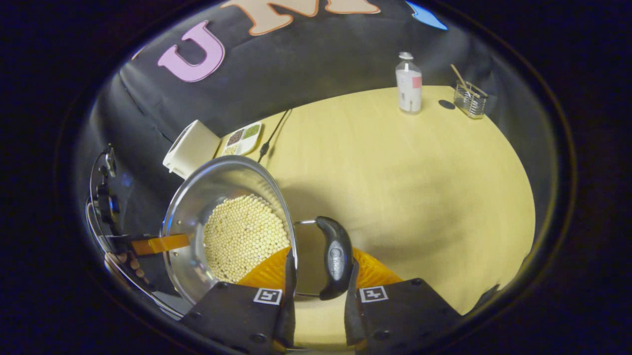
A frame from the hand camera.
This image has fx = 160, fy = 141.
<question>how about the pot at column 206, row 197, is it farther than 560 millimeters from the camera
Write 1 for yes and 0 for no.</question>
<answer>0</answer>
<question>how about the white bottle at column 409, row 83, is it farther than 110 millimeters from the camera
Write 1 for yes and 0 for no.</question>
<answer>1</answer>
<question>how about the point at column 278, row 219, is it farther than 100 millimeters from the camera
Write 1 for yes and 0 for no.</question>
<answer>1</answer>
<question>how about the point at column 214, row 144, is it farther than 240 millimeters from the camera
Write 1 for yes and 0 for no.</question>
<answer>1</answer>
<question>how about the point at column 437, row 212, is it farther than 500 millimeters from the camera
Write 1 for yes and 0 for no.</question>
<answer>0</answer>
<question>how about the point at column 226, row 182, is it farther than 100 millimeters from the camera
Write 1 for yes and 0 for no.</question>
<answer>1</answer>
